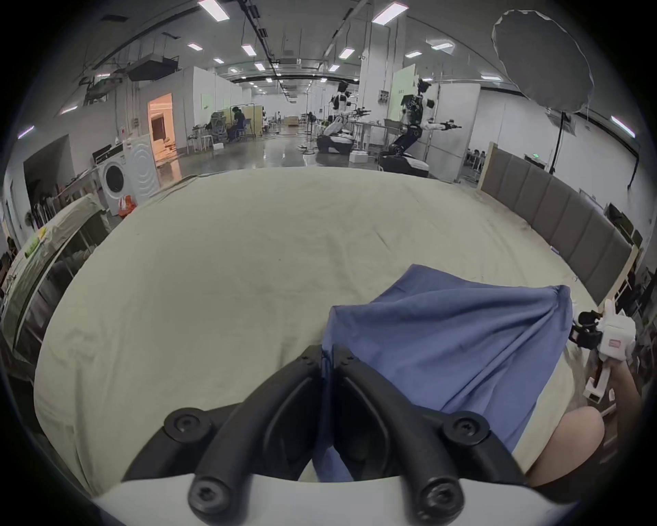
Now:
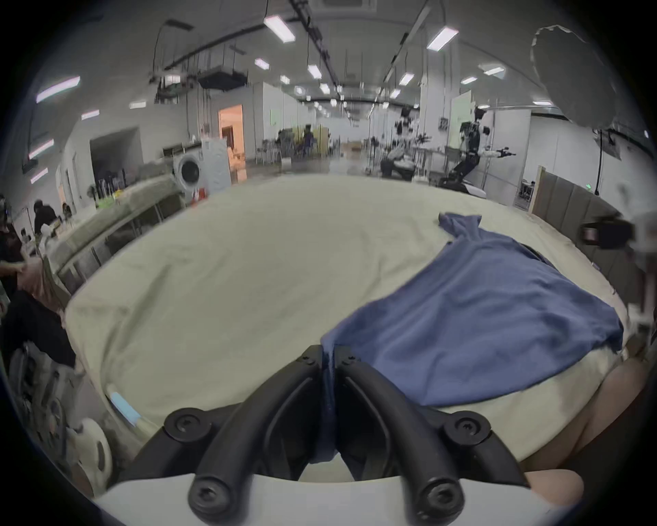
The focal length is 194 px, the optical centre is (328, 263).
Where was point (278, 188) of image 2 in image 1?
[184, 204]
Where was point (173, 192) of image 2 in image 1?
[94, 213]
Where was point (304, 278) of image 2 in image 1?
[188, 391]
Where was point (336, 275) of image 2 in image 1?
[221, 385]
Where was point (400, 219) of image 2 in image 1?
[317, 245]
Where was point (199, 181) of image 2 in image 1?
[124, 189]
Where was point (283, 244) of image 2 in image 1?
[166, 326]
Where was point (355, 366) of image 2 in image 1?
on the gripper
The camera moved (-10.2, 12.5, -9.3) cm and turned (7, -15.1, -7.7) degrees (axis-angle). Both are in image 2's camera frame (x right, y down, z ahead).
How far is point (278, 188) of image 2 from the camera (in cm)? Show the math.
In image 1: (184, 204)
Lens distortion: too large to triangulate
Depth ≈ 73.8 cm
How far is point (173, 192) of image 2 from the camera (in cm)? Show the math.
In image 1: (94, 213)
Lens distortion: too large to triangulate
Depth ≈ 113.4 cm
